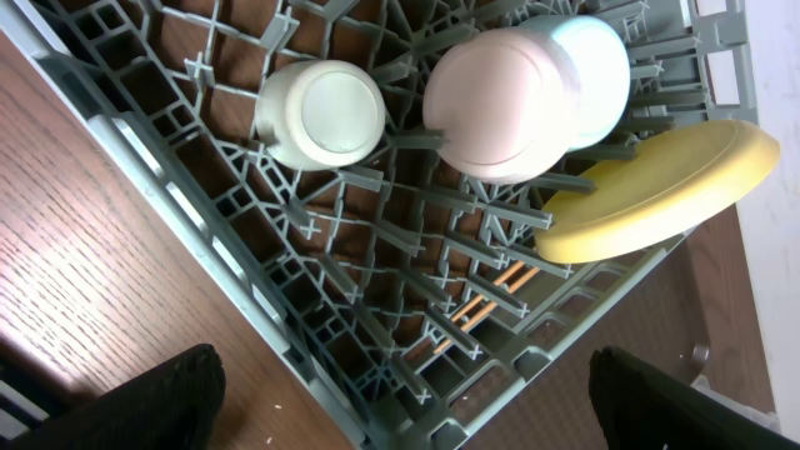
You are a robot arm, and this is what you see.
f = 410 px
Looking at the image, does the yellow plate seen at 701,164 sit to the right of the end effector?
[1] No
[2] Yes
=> [2] Yes
